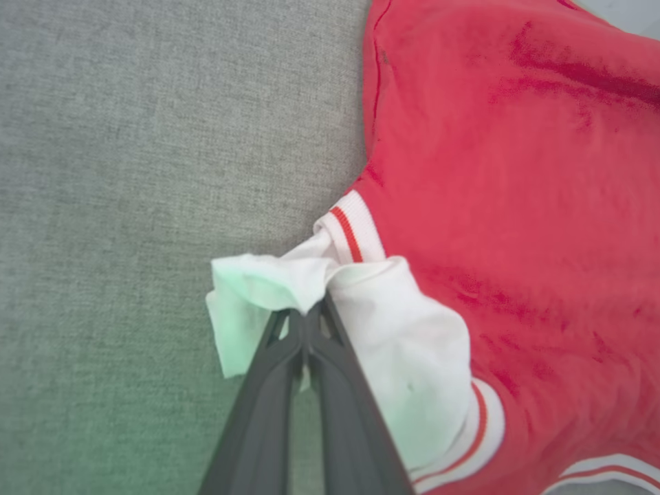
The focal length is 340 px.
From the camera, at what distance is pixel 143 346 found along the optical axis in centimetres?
9.9

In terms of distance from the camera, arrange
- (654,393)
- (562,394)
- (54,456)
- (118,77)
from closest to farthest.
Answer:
(54,456)
(118,77)
(562,394)
(654,393)

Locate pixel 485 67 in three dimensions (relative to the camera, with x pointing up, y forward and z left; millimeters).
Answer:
(95, 175, -82)

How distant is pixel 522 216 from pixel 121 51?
0.194 metres

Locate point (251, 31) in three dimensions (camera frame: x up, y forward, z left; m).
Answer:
(0.090, 0.134, 0.033)

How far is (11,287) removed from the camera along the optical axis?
0.088 m

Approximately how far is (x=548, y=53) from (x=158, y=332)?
0.242 m

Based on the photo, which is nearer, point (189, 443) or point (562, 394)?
point (189, 443)

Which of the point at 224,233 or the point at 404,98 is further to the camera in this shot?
the point at 404,98

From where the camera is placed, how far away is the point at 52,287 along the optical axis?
3.62 inches

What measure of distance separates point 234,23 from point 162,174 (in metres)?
0.074

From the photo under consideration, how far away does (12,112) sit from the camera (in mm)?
95

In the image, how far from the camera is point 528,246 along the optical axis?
17.5cm

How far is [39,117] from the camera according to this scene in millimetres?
98

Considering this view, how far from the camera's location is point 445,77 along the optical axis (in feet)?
0.528

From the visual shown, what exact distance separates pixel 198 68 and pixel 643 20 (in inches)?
16.91

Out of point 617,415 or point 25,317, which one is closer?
point 25,317

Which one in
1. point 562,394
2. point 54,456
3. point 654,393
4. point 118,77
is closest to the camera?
point 54,456

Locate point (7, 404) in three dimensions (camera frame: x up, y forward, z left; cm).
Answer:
(-4.4, 8.4, 8.8)

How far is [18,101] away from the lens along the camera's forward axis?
0.317 feet

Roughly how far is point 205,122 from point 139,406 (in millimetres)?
97

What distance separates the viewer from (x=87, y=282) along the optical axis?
0.096 meters

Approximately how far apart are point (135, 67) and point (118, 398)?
0.367 feet
